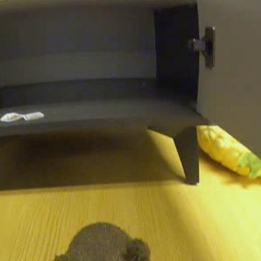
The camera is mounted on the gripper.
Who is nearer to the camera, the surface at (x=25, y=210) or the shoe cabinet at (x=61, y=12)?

the surface at (x=25, y=210)

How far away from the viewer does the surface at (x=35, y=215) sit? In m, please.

0.339 m

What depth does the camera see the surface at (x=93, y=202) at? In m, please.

0.375 m

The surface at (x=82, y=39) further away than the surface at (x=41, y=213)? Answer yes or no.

yes

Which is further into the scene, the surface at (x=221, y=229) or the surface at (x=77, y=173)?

the surface at (x=77, y=173)

